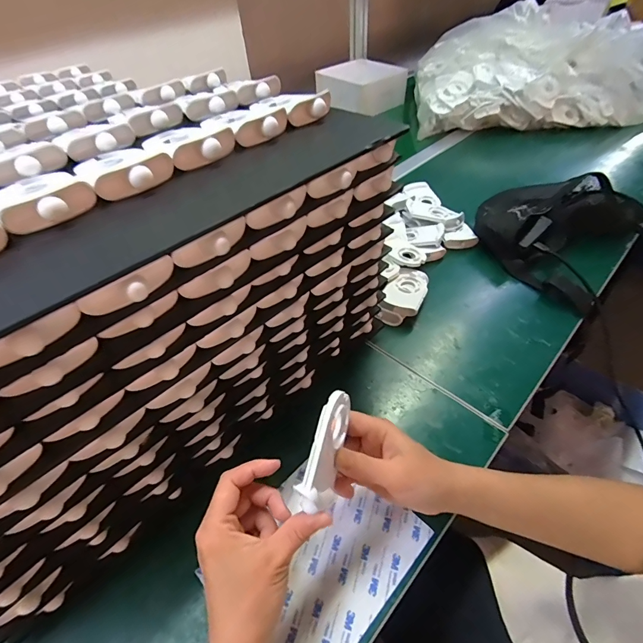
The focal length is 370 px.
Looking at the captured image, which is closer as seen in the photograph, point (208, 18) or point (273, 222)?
point (273, 222)

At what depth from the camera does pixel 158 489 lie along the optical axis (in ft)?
1.138

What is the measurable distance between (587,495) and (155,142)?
0.493m

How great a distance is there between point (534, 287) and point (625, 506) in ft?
1.085

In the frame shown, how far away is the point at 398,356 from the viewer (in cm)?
48.6

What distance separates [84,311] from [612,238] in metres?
0.837

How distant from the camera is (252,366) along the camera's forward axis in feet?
1.118

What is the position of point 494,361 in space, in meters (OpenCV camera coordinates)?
(0.225, 0.052, 0.475)

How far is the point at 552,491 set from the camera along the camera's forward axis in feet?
1.073

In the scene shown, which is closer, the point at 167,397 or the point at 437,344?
the point at 167,397

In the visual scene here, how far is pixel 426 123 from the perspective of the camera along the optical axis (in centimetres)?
103.4

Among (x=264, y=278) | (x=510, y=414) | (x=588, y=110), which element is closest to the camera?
(x=264, y=278)

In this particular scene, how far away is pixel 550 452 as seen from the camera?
1049mm

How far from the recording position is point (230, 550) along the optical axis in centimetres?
26.0

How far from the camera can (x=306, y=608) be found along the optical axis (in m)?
0.310

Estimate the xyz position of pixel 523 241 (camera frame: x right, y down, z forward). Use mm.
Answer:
(320, -127, 582)

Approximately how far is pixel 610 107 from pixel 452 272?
0.887 metres

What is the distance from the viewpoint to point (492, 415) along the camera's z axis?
16.75 inches

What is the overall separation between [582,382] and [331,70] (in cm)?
135.2

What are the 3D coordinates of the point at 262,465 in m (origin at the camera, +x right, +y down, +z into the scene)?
(-0.048, 0.118, 0.300)

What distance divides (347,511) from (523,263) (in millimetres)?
464

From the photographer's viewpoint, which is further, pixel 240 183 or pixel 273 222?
pixel 240 183

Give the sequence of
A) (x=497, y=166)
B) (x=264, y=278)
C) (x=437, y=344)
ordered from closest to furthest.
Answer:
1. (x=264, y=278)
2. (x=437, y=344)
3. (x=497, y=166)
